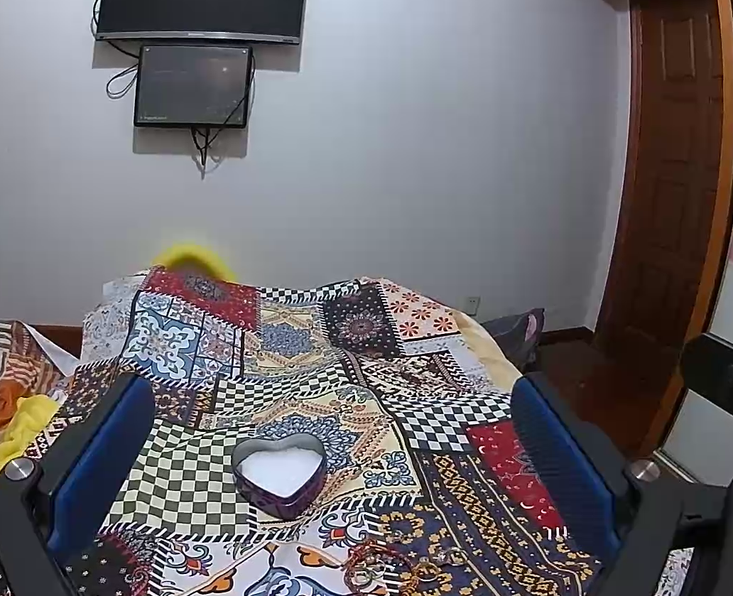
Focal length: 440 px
Input: In three-dimensional space, how far apart are the heart-shaped tin at (x=280, y=474) and the spot at (x=690, y=131)?
Output: 211 cm
Input: I'm trying to figure out if the spot at (x=180, y=192) or the spot at (x=332, y=241) is closer to the camera. Which?
Output: the spot at (x=180, y=192)
Input: Check: the heart-shaped tin at (x=280, y=474) nearer than 67 cm to camera? Yes or no?
Output: yes
Input: How far from the camera would you say the spot at (x=91, y=499) is?
Output: 8 cm
Input: Please identify which of the spot at (x=47, y=264) and the spot at (x=252, y=423) is nearest the camera.
Output: the spot at (x=252, y=423)
Input: Estimate, in the real 3D scene, the distance from the spot at (x=91, y=499) to the spot at (x=180, y=192).
Output: 151 cm
Input: camera to the spot at (x=293, y=212) distance pls
Output: 156 cm
